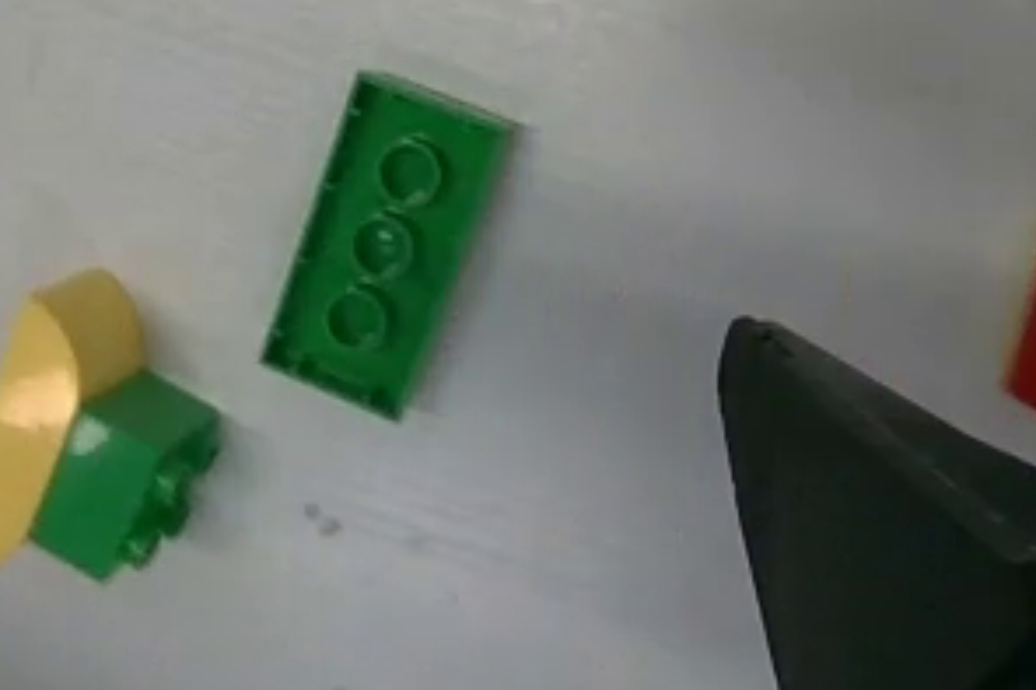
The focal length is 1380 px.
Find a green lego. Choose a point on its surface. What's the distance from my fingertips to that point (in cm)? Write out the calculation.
Where the fingertips would meet: pixel (323, 356), depth ≈ 14.9 cm
Green lego: pixel (421, 155), depth ≈ 27.0 cm
Forward = object depth - fingertip depth = 27.0 - 14.9 = 12.1 cm
Right of the fingertips ≈ 1.4 cm
Down from the fingertips ≈ -2.4 cm
Total distance = √(forward² + right² + down²) = √(12.1² + 1.4² + (-2.4)²) = 12.4 cm
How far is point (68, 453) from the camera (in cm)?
27.2
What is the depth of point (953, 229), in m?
0.255
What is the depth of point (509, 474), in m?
0.282
